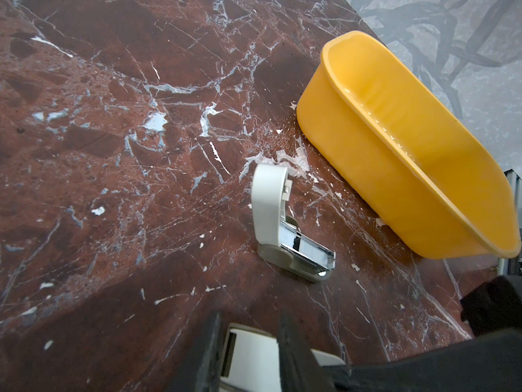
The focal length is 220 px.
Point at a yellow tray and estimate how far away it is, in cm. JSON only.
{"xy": [412, 170], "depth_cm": 17.6}
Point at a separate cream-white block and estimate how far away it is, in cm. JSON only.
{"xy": [251, 353], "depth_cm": 11.1}
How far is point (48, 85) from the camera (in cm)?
15.4
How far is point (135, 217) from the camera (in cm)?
14.2
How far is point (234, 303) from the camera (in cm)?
14.4
